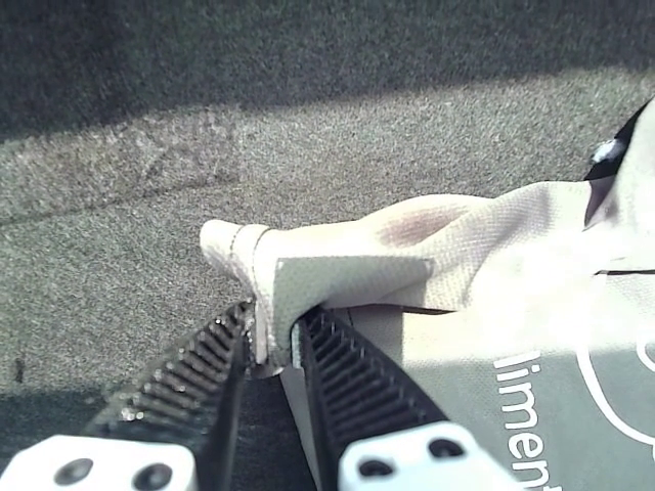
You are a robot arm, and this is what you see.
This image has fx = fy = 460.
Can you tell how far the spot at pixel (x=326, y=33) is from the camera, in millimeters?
175 mm

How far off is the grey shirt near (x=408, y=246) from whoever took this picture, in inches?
6.2 in

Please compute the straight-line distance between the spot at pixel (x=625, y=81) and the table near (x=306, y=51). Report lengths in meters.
0.121 m

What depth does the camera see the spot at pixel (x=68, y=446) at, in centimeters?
7.3 cm

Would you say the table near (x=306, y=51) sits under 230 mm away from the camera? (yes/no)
yes

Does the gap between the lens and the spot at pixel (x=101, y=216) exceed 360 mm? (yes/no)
no

